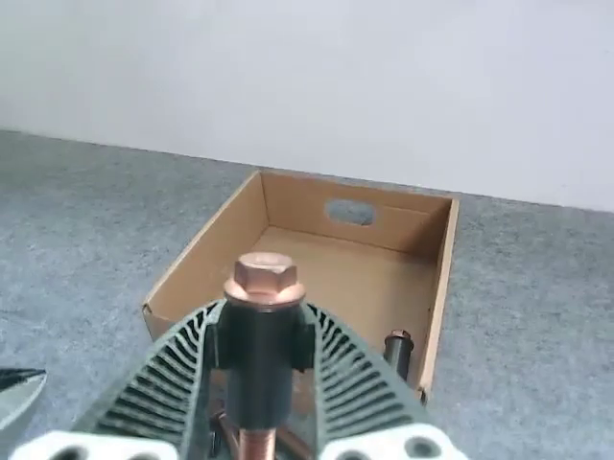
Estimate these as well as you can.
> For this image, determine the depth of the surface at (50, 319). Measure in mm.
Somewhere near 381 mm.
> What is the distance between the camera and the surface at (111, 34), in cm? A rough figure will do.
The depth is 52 cm.
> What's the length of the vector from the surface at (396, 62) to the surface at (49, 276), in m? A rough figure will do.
Looks like 0.40 m.
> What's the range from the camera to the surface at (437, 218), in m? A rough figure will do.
0.38 m or so.
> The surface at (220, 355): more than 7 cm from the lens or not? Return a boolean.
True
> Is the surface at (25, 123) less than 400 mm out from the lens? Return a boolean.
False
